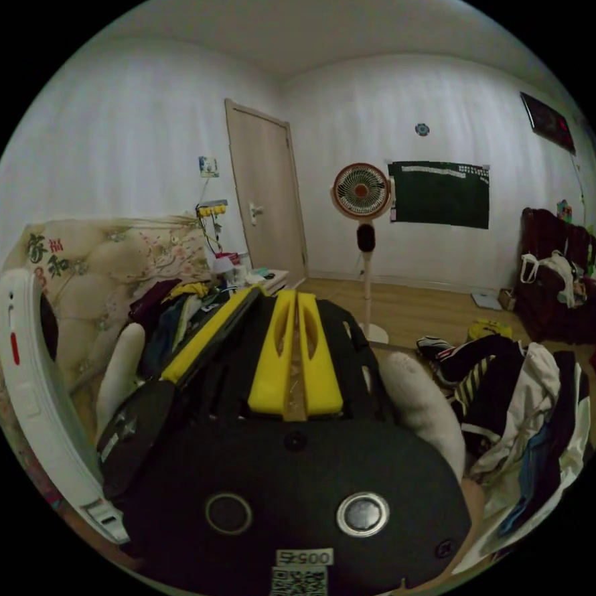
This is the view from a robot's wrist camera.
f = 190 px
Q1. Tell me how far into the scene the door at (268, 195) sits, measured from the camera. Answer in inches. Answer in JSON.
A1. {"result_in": 87.8}

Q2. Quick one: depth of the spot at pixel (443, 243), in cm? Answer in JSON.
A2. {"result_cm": 208.9}

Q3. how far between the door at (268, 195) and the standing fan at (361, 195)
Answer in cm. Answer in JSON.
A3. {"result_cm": 156.4}

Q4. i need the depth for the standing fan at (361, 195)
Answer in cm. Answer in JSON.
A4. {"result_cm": 107.5}

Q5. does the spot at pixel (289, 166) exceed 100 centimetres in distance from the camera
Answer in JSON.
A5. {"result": true}

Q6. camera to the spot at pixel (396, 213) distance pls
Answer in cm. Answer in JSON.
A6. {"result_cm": 225.9}

